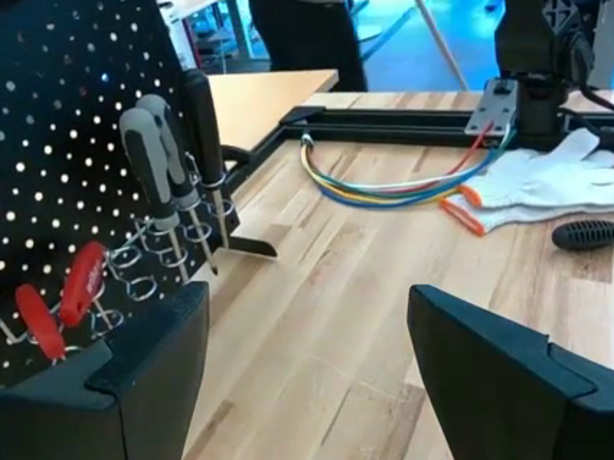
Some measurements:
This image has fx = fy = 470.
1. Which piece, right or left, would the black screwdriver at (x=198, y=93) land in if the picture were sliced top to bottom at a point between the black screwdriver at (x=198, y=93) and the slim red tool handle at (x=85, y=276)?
right
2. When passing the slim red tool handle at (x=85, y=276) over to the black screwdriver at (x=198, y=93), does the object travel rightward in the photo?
yes
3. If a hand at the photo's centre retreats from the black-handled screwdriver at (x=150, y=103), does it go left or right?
right
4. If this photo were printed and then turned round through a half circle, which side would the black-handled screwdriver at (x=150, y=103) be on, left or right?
right
